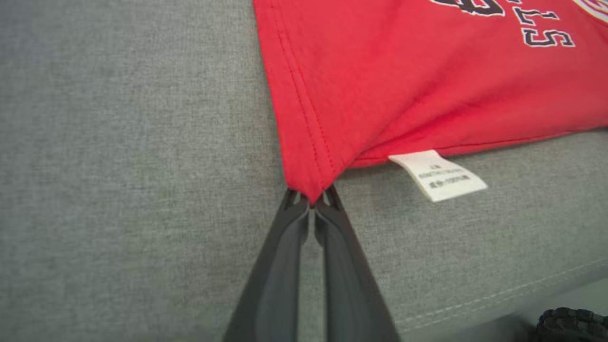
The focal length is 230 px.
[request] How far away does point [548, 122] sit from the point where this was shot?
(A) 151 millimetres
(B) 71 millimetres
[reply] A
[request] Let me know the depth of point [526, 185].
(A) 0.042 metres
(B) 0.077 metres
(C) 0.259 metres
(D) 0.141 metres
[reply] D
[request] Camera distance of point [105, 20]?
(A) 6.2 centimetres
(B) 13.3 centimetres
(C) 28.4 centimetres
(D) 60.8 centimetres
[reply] B
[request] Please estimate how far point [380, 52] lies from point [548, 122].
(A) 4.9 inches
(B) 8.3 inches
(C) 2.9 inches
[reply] A
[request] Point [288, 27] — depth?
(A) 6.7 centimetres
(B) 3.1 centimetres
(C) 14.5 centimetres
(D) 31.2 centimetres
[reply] C
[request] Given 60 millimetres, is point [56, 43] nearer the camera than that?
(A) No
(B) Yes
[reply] A
